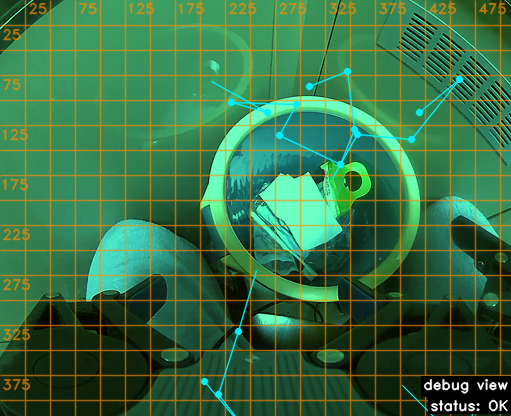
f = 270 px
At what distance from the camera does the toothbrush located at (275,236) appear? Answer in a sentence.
That's 51.2 centimeters.
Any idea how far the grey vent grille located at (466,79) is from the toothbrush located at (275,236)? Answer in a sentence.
They're about 41.9 centimeters apart.
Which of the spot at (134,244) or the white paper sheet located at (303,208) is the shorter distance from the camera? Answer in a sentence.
The spot at (134,244) is nearer the lens.
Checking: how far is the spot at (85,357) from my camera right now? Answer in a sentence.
Its depth is about 5.0 centimeters.
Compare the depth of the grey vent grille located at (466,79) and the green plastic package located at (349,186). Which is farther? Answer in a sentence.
The green plastic package is more distant.
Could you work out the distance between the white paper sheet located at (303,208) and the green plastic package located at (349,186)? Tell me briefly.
Around 9.6 centimeters, point to point.
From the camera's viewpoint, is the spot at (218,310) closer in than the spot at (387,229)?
yes
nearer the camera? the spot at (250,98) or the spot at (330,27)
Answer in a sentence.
It's the spot at (330,27).
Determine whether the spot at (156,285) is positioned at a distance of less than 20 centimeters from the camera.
yes
